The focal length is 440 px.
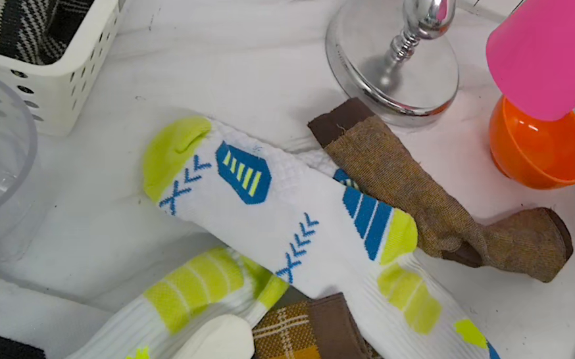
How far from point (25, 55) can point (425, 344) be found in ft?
1.027

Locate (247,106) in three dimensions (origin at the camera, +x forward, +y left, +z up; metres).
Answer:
(0.376, 0.029, 0.057)

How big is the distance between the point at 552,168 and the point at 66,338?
429 mm

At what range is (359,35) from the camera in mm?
418

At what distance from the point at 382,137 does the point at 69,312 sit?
0.774 ft

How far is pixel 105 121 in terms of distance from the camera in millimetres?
337

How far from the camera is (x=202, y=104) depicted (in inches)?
14.36

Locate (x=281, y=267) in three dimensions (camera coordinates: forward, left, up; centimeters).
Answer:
(29.8, 0.0, -5.3)

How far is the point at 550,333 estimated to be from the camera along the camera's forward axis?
37.8cm

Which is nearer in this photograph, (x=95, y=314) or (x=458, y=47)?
(x=95, y=314)

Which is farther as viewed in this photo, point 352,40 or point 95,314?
point 352,40

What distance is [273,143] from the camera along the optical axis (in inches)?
14.58

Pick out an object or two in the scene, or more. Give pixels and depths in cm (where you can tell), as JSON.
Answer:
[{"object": "brown sock", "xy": [437, 196], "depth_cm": 35.0}, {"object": "white basket", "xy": [93, 40], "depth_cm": 26.6}, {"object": "orange bowl", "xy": [542, 149]}, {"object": "blue-and-yellow printed white sock", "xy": [299, 217], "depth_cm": 32.3}]

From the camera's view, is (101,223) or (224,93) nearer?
(101,223)

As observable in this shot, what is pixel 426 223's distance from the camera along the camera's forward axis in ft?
1.163

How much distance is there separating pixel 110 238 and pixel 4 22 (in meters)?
0.133

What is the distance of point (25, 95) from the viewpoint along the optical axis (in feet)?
0.916

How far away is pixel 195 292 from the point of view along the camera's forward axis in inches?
10.91
